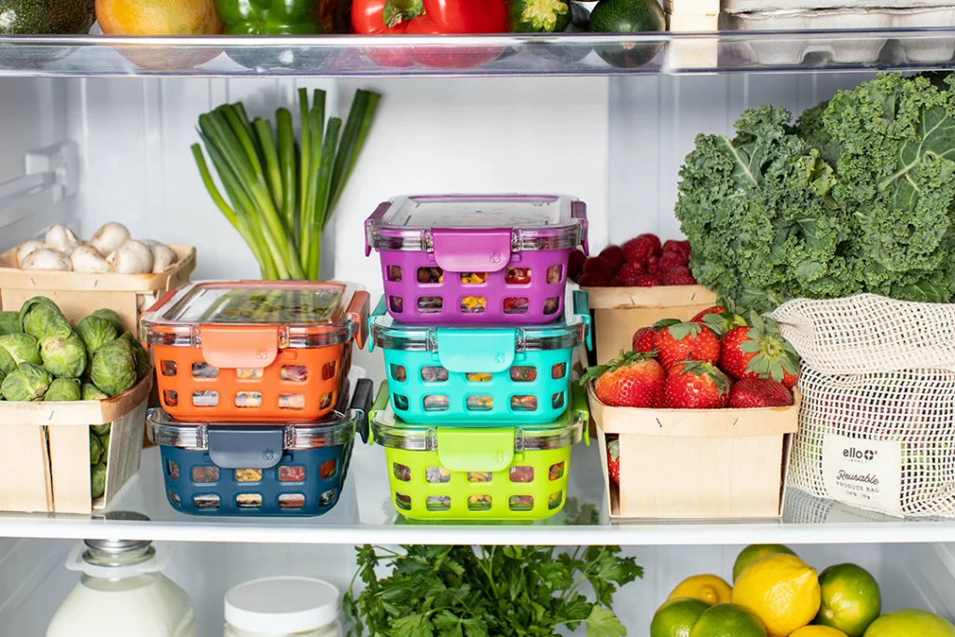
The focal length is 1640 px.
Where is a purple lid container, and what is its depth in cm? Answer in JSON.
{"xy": [477, 226], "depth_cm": 108.1}
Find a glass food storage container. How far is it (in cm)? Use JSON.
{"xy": [254, 348], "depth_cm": 108.0}
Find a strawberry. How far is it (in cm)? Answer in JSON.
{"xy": [629, 381], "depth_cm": 109.2}
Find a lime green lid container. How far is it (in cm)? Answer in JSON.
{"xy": [478, 465], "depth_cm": 108.8}
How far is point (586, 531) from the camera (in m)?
1.09
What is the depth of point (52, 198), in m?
1.31
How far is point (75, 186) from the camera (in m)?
1.34
